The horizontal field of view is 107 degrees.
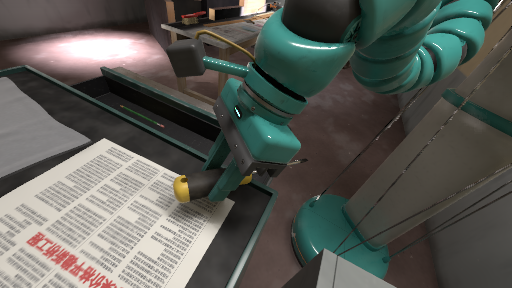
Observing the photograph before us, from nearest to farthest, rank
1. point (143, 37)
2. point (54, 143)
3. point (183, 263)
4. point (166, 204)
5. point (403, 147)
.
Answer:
point (183, 263) → point (166, 204) → point (54, 143) → point (403, 147) → point (143, 37)

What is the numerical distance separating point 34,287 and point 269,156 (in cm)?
27.2

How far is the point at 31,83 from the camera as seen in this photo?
43.3cm

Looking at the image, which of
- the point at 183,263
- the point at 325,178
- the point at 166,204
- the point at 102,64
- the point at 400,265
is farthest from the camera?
the point at 102,64

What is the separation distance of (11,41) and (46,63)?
903 millimetres

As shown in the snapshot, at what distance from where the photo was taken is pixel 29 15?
8.770 feet

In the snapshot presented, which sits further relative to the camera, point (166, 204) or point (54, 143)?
point (54, 143)

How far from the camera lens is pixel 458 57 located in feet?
1.260

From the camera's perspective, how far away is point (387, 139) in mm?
2247

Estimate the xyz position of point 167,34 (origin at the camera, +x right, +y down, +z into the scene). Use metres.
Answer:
(-1.242, -1.536, 2.683)

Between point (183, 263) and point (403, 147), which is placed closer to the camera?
point (183, 263)

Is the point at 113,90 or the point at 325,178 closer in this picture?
the point at 113,90

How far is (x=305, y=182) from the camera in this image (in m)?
1.583

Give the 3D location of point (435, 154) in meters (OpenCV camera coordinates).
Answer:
(0.665, 0.039, 0.708)

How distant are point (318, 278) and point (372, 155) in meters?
2.026

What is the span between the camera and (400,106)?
2.942 m

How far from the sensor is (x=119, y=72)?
1.943ft

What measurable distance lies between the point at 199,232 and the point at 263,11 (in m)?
3.057

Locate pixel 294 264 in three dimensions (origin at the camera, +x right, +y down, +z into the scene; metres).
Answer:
(0.226, 0.706, 1.121)

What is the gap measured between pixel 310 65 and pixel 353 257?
3.883 feet

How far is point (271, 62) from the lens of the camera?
0.150m

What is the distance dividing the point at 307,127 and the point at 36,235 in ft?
7.025

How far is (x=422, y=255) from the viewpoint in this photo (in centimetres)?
128.1
